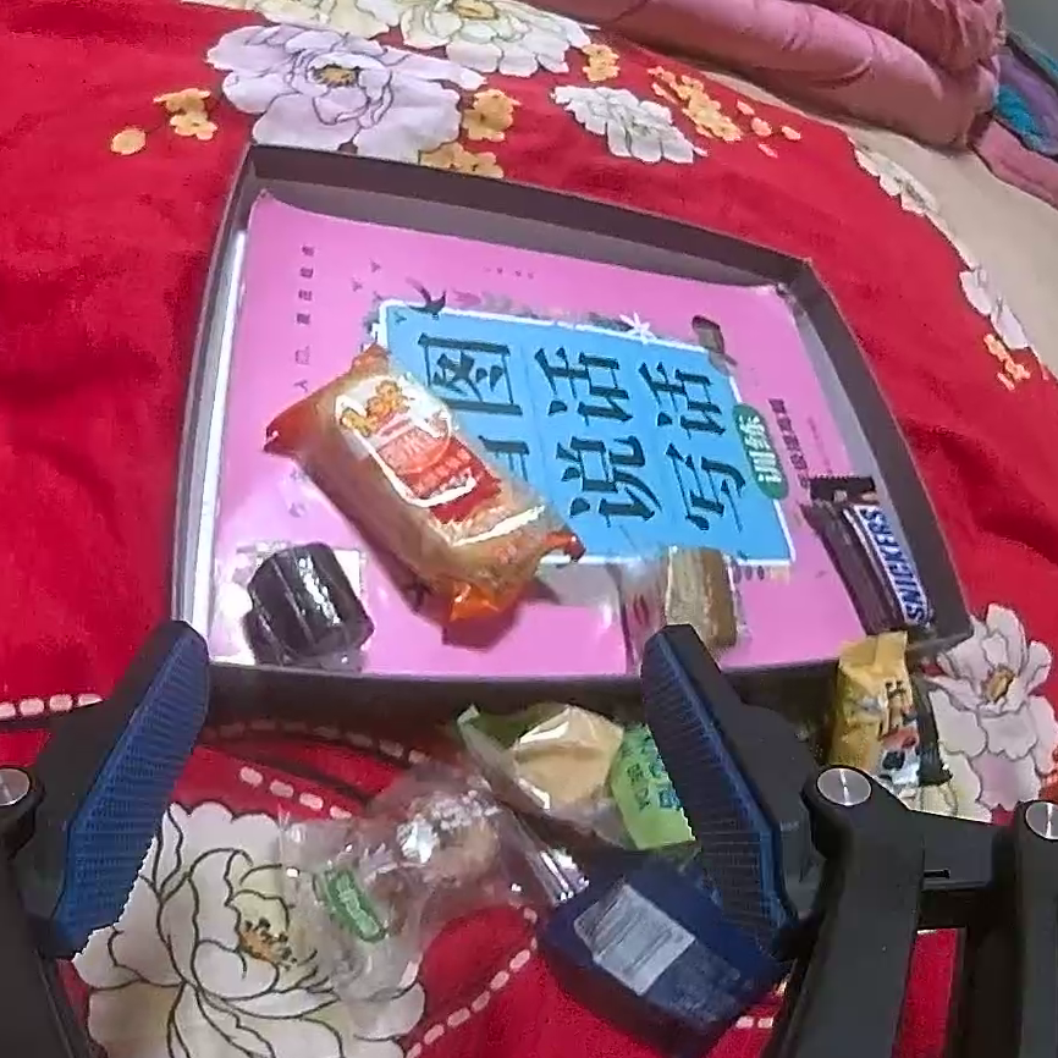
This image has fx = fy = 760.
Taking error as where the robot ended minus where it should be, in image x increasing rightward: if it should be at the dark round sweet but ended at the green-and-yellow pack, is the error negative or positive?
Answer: positive
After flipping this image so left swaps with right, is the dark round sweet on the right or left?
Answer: right
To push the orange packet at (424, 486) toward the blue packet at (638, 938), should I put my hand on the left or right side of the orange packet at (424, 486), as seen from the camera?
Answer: left
